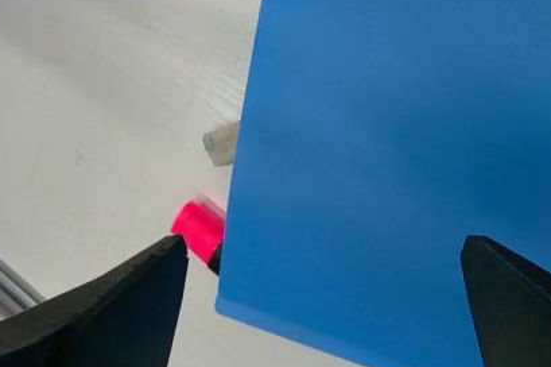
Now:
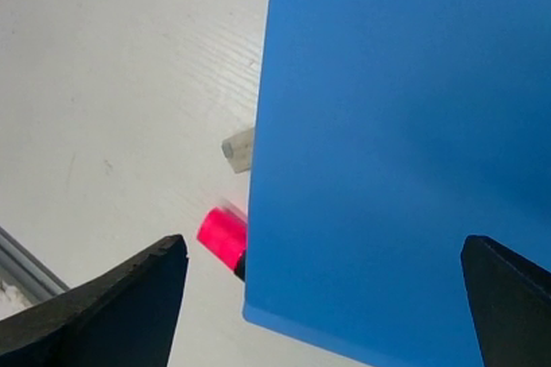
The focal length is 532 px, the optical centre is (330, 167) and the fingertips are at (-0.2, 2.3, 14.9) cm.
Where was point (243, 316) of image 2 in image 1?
[215, 309]
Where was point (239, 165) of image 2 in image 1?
[219, 158]
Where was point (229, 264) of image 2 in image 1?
[202, 257]
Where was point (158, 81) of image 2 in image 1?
[138, 73]
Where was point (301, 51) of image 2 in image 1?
[291, 51]
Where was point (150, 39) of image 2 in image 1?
[132, 31]
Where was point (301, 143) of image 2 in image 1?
[286, 139]
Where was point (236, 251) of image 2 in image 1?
[210, 245]
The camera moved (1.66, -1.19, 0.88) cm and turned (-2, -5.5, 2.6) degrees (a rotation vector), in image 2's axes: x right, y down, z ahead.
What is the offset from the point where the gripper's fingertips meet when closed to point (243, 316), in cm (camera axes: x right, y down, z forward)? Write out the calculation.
In image 1: (215, 309)
Lens distortion: small
Corrected for the turn = (215, 309) rotated by (2, 5.5, -2.6) degrees = (274, 291)
Parallax in x = 274 − 243 = 31 px
Pixels from centre = 274 − 330 = -56 px
Depth = (focal length × move right − pixels from centre × move ahead) / parallax = (532 × 1.66 − (-56) × 0.88) / 31 = (883.12 − (-49.28)) / 31 = 932.4 / 31 = 30.1 cm
Right of the camera = (x − centre x) × depth / focal length = (243 − 330) × 30.1 / 532 = -4.9 cm
Down from the camera = (y − centre y) × depth / focal length = (316 − 167) × 30.1 / 532 = 8.4 cm
Offset = (right, down, depth) − fingertips = (-4.9, 8.4, 30.1) − (-0.2, 2.3, 14.9) = (-4.7, 6.1, 15.2) cm
Between the fingers? no
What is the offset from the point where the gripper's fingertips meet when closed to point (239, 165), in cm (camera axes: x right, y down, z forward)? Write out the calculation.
In image 1: (219, 158)
Lens distortion: small
Corrected for the turn = (219, 158) rotated by (2, 5.5, -2.6) degrees = (271, 144)
Parallax in x = 271 − 239 = 32 px
Pixels from centre = 271 − 330 = -59 px
Depth = (focal length × move right − pixels from centre × move ahead) / parallax = (532 × 1.66 − (-59) × 0.88) / 32 = (883.12 − (-51.92)) / 32 = 935.04 / 32 = 29.2 cm
Right of the camera = (x − centre x) × depth / focal length = (239 − 330) × 29.2 / 532 = -5.0 cm
Down from the camera = (y − centre y) × depth / focal length = (165 − 167) × 29.2 / 532 = -0.1 cm
Offset = (right, down, depth) − fingertips = (-5.0, -0.1, 29.2) − (-0.2, 2.3, 14.9) = (-4.8, -2.4, 14.3) cm
Between the fingers? no
